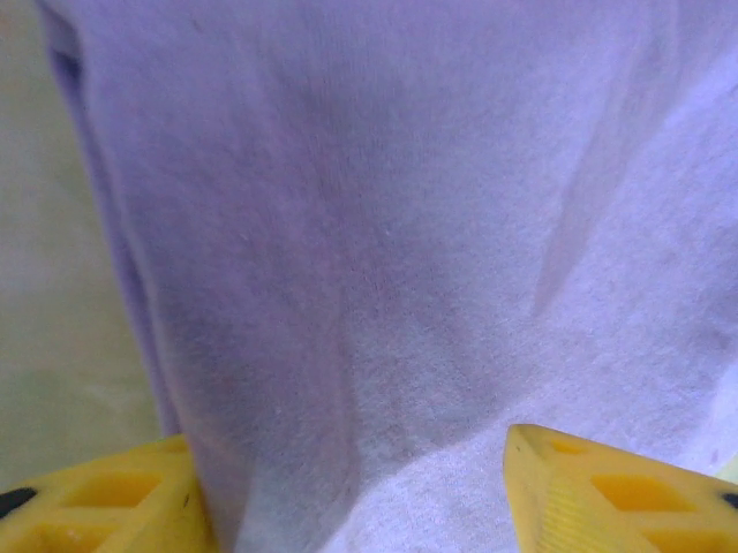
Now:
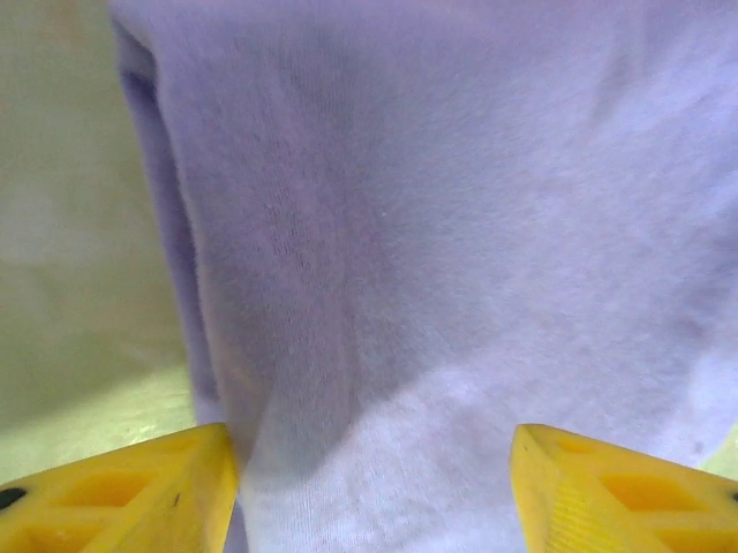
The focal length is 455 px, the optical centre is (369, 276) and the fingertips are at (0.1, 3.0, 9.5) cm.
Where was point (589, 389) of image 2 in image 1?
[611, 410]
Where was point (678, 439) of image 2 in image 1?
[700, 453]
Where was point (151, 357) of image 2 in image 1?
[118, 401]
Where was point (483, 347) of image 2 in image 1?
[501, 375]
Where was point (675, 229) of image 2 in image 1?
[700, 232]
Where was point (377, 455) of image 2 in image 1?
[381, 504]
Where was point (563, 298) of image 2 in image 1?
[584, 314]
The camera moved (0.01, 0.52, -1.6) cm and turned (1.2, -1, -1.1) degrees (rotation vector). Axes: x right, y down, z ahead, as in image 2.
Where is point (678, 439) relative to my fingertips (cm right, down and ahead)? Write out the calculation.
Match in image 1: (700, 453)
Lens distortion: small
Without the rotation = (700, 453) rotated by (-1.2, 1, 1.1) degrees = (712, 473)
Disparity in x = 712 - 678 = 34 px
Pixels from centre = 712 - 369 = 343 px
Depth = (focal length * move right - pixels from centre * move ahead) / disparity = (455 * 0.01 - 343 * (-1.6)) / 34 = (4.55 - (-548.8)) / 34 = 553.35 / 34 = 16.3 cm
Right of the camera ~ 11.3 cm
Down from the camera ~ 5.9 cm
Offset = (right, down, depth) - fingertips = (11.3, 5.9, 16.3) - (0.1, 3.0, 9.5) = (11.2, 2.9, 6.8) cm
Between the fingers? no
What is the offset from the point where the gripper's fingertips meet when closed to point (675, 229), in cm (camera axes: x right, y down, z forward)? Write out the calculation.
Match in image 1: (700, 232)
Lens distortion: small
Without the rotation = (700, 232) rotated by (-1.2, 1, 1.1) degrees = (712, 248)
Disparity in x = 712 - 675 = 37 px
Pixels from centre = 712 - 369 = 343 px
Depth = (focal length * move right - pixels from centre * move ahead) / disparity = (455 * 0.01 - 343 * (-1.6)) / 37 = (4.55 - (-548.8)) / 37 = 553.35 / 37 = 15.0 cm
Right of the camera = (x - centre x) * depth / focal length = (675 - 369) * 15.0 / 455 = 10.1 cm
Down from the camera = (y - centre y) * depth / focal length = (229 - 276) * 15.0 / 455 = -1.5 cm
Offset = (right, down, depth) - fingertips = (10.1, -1.5, 15.0) - (0.1, 3.0, 9.5) = (10.0, -4.5, 5.5) cm
Between the fingers? no
